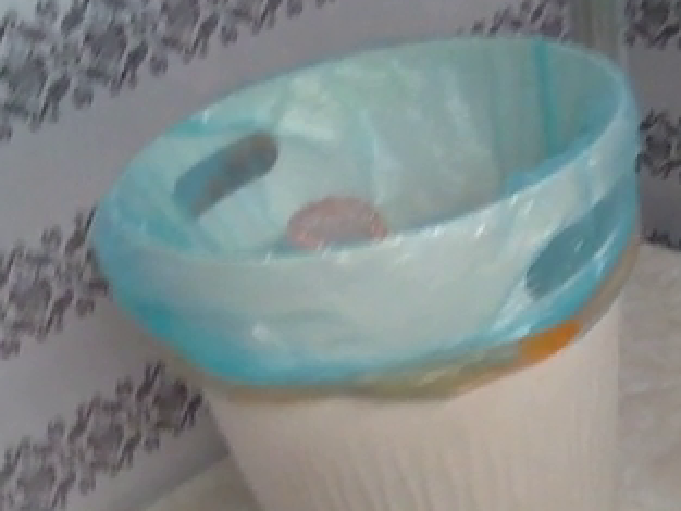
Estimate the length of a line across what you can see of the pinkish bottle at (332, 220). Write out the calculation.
Actual span ≈ 6.1 cm
Opposite edges: (288, 228), (380, 213)
Apparent span = √((380 - 288)² + (228 - 213)²) = 93 px
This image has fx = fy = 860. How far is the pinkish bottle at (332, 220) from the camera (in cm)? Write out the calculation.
Distance = focal length × actual span / apparent span = 860 × 6.1 / 93 = 56.4 cm
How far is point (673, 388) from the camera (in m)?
0.67
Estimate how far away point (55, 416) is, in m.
0.64
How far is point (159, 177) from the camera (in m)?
0.49
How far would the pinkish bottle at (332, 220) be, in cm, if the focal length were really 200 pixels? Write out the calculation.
Distance = focal length × actual span / apparent span = 200 × 6.1 / 93 = 13.1 cm
